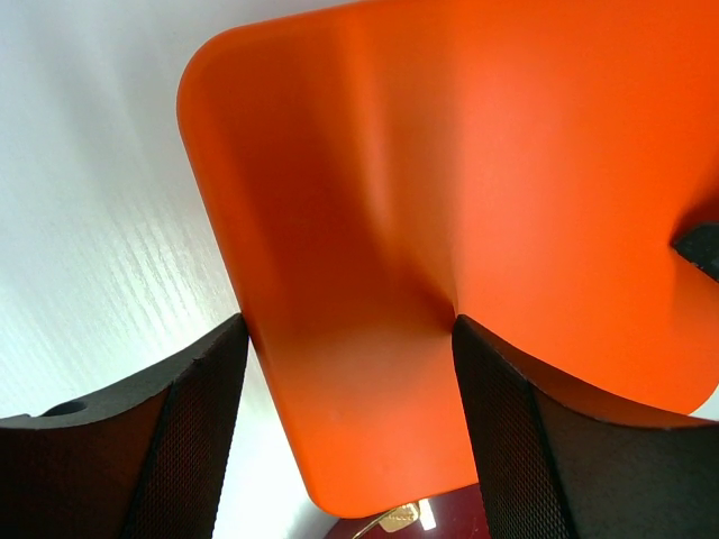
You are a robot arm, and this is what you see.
The estimated depth of pixel (x=165, y=374) from the camera is 94 millimetres.
From where the picture was taken, pixel (x=396, y=163) is about 124 millimetres away.
Between pixel (x=312, y=275) and pixel (x=671, y=354), the one that lies farther from the camera is pixel (x=671, y=354).
Between pixel (x=525, y=38) and pixel (x=66, y=353), the object deeper in the scene is pixel (x=66, y=353).
Seen from the camera, pixel (x=130, y=110) lies at a depth of 165 millimetres.
